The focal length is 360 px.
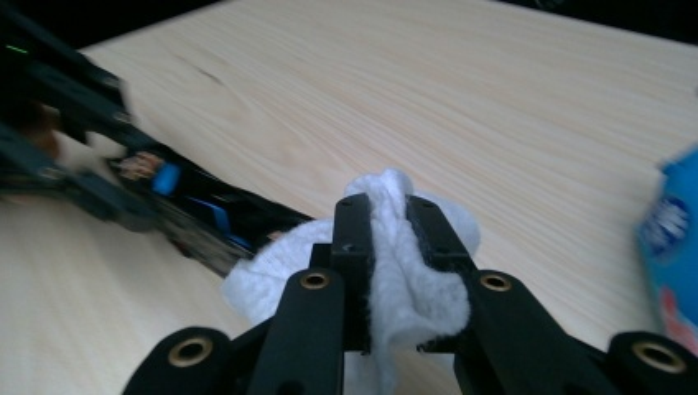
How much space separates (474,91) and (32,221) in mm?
343

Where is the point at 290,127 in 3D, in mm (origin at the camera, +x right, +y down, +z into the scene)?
(-47, -56, 288)

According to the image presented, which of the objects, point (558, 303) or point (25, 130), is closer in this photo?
point (558, 303)

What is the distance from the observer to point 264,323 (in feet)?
0.224

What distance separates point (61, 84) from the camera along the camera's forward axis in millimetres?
178

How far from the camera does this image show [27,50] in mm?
174

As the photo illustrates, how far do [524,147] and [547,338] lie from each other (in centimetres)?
22.8

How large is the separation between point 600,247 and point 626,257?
1.2 cm

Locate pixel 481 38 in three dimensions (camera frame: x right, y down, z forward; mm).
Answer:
(141, -168, 377)

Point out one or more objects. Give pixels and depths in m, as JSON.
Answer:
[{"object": "crumpled white wipe", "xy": [402, 272], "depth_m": 0.081}]

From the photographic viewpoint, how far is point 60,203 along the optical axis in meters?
0.246

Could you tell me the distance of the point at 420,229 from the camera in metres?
0.088

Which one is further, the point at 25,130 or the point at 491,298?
the point at 25,130

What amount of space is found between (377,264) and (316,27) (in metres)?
0.409

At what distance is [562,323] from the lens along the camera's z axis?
167mm

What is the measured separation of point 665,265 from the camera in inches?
6.02

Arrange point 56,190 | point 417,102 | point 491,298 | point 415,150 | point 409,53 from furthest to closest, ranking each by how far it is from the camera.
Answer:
1. point 409,53
2. point 417,102
3. point 415,150
4. point 56,190
5. point 491,298

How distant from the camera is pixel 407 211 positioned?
0.104 metres
